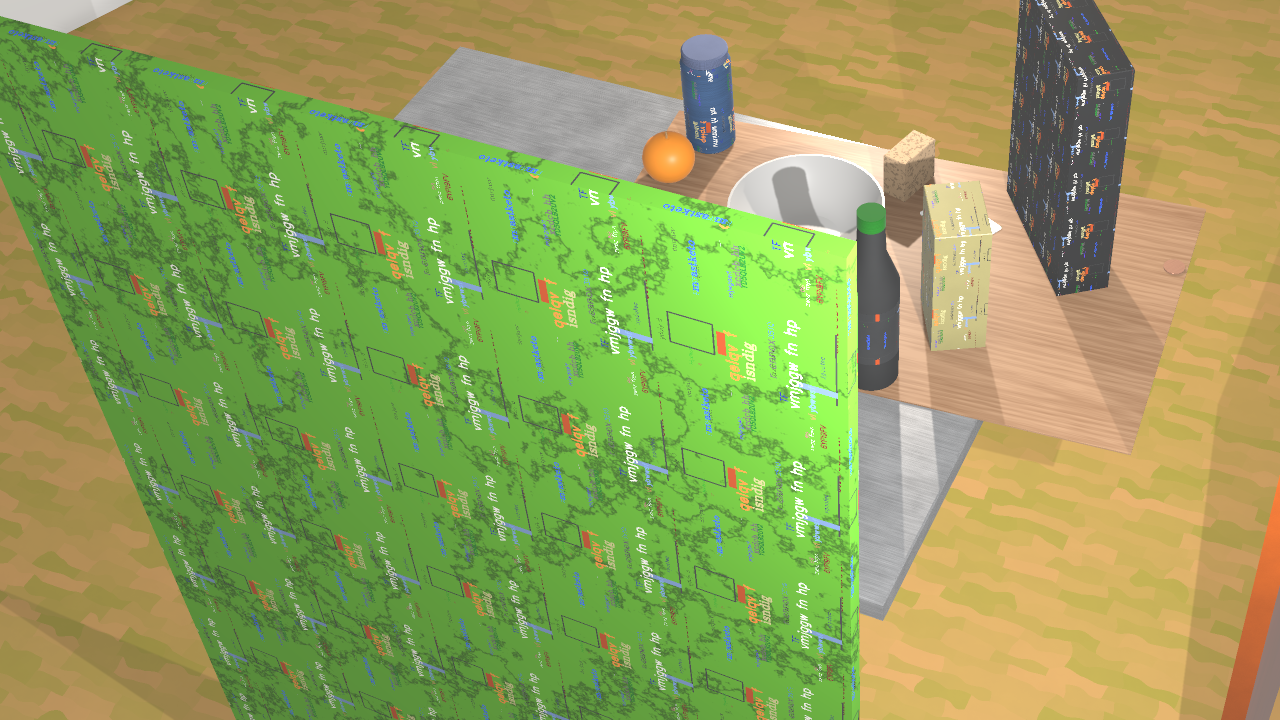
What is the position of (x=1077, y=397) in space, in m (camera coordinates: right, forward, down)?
(0.469, 1.972, 0.040)

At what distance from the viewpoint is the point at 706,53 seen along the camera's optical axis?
2220 mm

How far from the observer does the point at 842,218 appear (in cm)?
219.8

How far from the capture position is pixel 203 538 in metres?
2.170

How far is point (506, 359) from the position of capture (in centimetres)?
163.6

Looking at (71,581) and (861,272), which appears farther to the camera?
(71,581)

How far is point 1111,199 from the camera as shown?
199.0 centimetres

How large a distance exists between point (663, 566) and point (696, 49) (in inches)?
29.49

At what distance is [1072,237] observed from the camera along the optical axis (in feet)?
6.630

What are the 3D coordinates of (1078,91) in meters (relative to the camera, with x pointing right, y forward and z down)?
(0.447, 1.878, -0.274)

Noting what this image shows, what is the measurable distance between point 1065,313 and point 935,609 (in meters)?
0.775

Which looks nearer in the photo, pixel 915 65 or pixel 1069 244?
pixel 1069 244

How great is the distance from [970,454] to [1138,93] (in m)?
0.987

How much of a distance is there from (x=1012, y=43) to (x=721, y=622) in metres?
2.193

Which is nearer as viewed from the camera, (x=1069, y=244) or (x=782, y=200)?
(x=1069, y=244)

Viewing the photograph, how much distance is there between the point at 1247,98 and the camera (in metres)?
3.476

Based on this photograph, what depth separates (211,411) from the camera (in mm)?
1952
